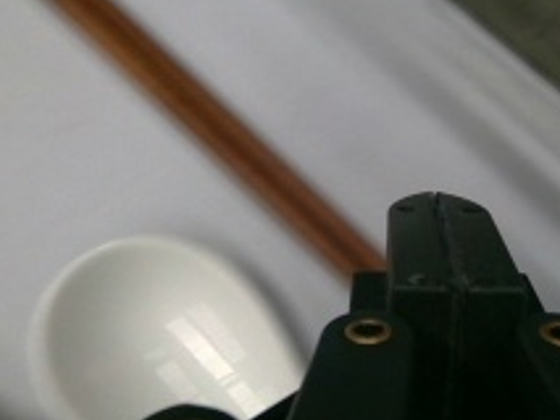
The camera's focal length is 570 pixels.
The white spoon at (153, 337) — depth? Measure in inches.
5.0 in.
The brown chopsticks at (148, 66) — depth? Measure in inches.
6.6 in.
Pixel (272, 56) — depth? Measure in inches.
6.4 in.
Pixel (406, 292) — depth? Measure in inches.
2.8 in.
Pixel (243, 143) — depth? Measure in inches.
6.1 in.
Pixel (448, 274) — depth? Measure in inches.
2.9 in.
